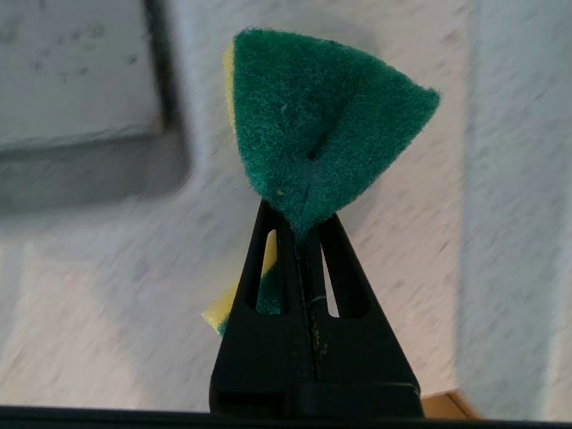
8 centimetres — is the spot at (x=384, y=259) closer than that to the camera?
No
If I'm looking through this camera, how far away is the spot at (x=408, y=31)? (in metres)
0.142 metres
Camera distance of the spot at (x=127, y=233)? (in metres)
0.132 metres
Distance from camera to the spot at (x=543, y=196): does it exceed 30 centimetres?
No
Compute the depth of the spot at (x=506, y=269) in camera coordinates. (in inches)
7.0 inches
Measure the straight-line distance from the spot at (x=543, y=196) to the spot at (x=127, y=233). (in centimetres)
17.0 centimetres
